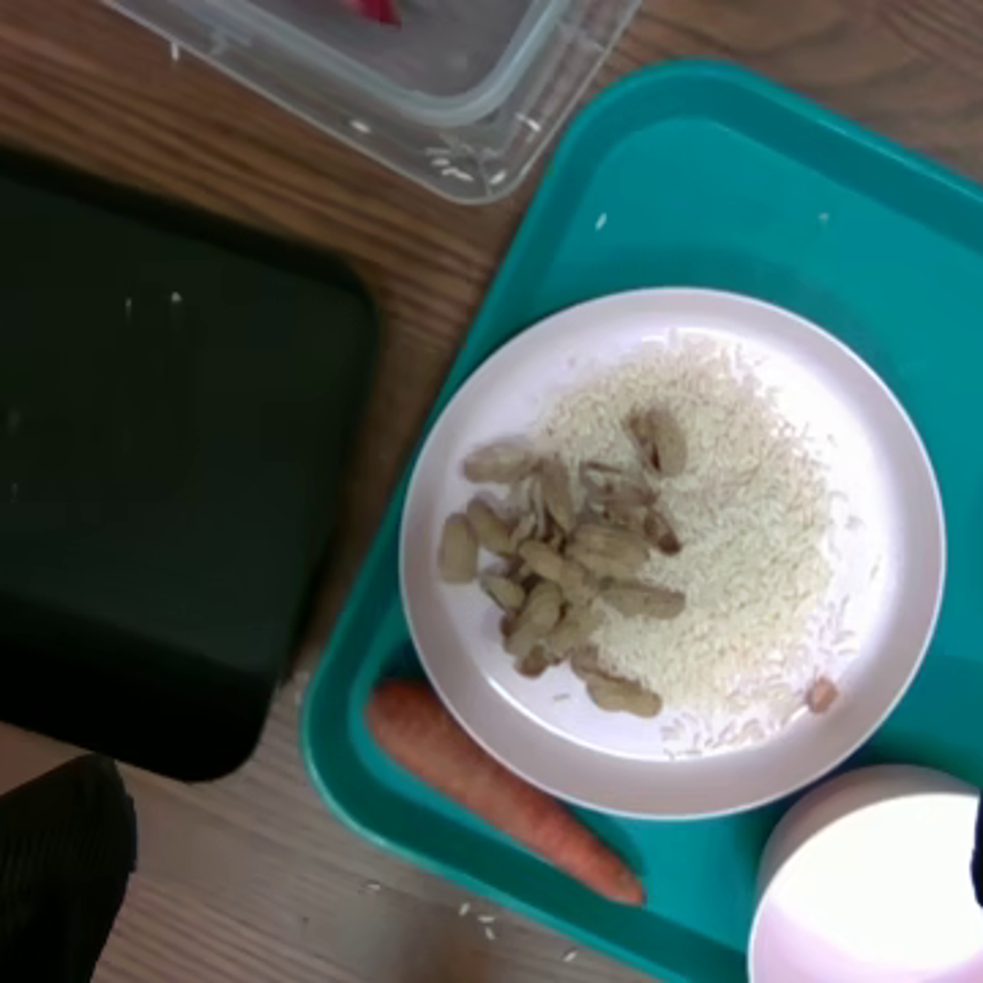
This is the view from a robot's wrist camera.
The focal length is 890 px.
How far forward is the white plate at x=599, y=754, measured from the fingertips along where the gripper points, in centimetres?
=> Approx. 18.3 cm
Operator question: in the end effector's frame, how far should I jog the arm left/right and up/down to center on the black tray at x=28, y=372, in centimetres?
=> Left: 19.2 cm; down: 3.0 cm
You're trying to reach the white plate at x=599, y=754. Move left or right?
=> Right
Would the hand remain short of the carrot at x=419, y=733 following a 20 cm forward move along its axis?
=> No
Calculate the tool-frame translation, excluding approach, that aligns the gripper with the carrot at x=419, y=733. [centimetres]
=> Left: 4.8 cm; down: 14.0 cm
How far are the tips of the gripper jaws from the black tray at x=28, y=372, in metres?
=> Approx. 0.307 m
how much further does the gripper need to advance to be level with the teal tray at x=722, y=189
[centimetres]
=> Approx. 25.0 cm
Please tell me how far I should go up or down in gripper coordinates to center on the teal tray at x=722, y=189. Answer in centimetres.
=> Up: 3.2 cm
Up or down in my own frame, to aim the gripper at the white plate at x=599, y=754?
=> Down
